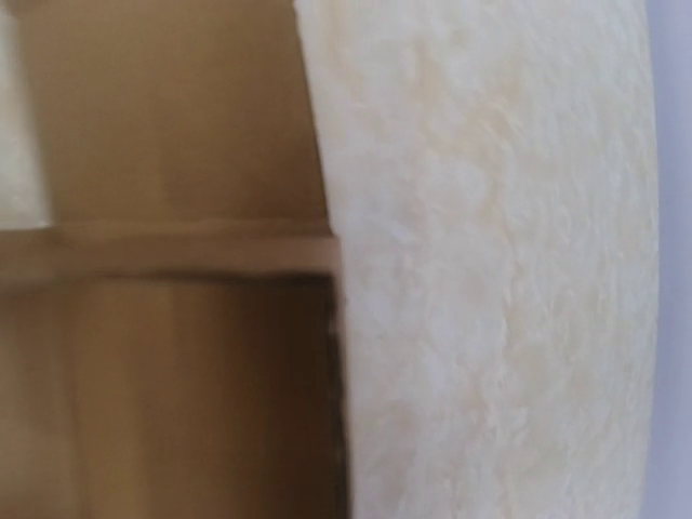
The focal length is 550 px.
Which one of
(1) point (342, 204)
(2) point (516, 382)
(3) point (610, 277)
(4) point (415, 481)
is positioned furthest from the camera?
(3) point (610, 277)

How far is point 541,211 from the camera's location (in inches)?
12.22

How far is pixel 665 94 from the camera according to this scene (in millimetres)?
418

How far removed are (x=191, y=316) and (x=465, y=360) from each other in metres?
0.147

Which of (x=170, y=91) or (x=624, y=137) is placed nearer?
(x=170, y=91)

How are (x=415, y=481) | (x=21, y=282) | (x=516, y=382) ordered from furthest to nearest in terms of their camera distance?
(x=516, y=382) > (x=415, y=481) > (x=21, y=282)

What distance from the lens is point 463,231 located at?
27.0 cm

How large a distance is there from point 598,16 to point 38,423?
0.408 m

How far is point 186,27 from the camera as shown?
0.605 ft

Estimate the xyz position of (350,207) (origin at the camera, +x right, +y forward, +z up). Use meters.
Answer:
(0.004, 0.227, 0.022)

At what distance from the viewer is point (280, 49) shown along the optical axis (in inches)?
8.11

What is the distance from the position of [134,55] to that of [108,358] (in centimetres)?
10.2

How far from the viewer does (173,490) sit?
0.185 metres

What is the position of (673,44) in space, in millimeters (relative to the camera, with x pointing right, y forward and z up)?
(281, 407, 182)

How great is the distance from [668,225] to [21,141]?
471 millimetres

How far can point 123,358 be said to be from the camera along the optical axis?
0.578ft

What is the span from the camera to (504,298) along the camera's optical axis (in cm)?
29.2

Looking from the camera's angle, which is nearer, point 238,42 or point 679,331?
point 238,42

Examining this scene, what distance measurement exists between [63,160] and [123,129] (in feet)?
0.075

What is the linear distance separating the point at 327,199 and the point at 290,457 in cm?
10.6

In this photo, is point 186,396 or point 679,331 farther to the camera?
point 679,331

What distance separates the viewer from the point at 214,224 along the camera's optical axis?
0.193 meters

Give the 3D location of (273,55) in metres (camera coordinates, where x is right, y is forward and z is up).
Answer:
(-0.026, 0.204, 0.079)
